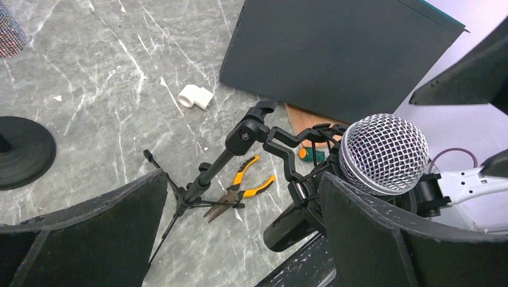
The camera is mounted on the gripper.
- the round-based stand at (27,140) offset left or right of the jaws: 32 centimeters to the left
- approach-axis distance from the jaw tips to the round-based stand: 15 centimeters
